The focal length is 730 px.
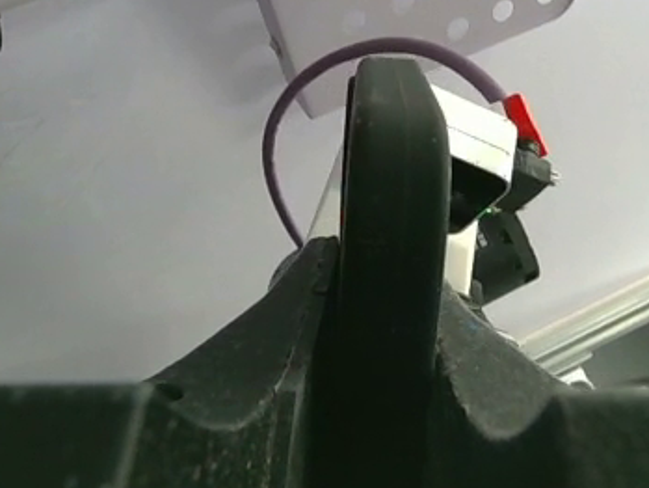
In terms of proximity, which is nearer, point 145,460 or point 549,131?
point 145,460

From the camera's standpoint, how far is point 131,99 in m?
0.655

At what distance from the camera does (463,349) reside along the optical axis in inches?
3.58

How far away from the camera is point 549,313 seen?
890 millimetres

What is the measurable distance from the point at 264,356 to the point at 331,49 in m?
0.520

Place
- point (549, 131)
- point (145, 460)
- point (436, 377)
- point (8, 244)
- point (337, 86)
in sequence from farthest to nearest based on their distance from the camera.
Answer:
1. point (549, 131)
2. point (8, 244)
3. point (337, 86)
4. point (436, 377)
5. point (145, 460)

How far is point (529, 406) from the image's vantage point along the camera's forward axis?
0.234ft

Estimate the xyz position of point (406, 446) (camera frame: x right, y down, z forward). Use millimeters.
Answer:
(10, 25, 94)

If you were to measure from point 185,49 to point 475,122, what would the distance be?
483 mm

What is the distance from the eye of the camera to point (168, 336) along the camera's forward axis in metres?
0.778

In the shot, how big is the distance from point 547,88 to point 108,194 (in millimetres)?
454

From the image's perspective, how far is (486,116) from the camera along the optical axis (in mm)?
217

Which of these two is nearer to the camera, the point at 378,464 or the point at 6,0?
the point at 378,464

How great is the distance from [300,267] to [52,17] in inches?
22.26

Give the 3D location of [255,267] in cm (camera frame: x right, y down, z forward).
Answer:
(-6.9, 2.3, 76.5)

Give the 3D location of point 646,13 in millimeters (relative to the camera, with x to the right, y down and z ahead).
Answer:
(342, -243, 729)

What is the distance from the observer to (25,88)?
0.631 m

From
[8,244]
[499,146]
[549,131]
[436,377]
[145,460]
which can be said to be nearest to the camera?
[145,460]

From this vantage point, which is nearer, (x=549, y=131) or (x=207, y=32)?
(x=207, y=32)

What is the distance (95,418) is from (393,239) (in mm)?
63

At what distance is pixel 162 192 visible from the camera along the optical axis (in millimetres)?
703

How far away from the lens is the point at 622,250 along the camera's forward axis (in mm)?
873

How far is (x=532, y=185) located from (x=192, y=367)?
6.56 inches
